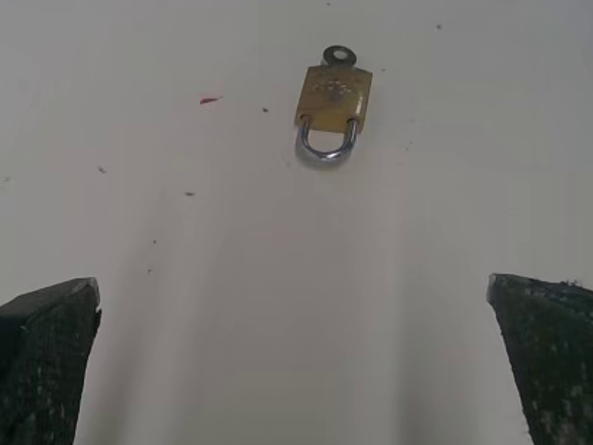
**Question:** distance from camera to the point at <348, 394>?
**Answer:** 14.3 centimeters

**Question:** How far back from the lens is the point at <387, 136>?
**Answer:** 18.7 centimeters

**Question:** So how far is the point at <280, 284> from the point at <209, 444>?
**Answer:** 4.7 centimeters

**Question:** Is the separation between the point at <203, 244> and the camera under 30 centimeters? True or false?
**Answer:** true

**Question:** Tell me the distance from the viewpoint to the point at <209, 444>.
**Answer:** 13.6 centimeters

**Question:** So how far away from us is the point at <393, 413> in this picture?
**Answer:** 14.0 centimeters

